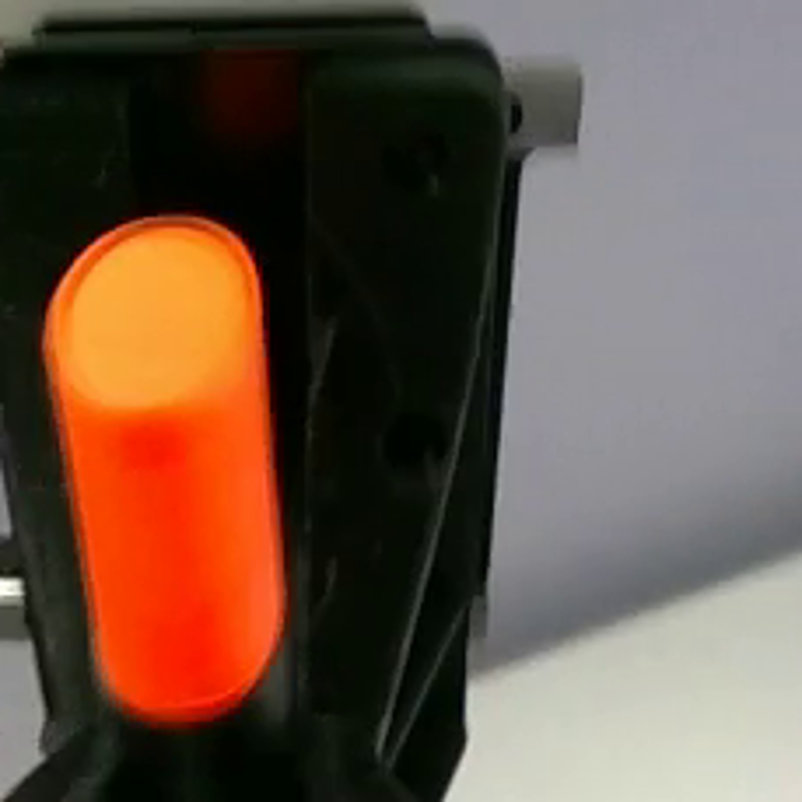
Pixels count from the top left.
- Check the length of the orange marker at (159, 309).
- 4.2 centimeters.
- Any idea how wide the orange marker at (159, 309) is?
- 1.6 centimeters.
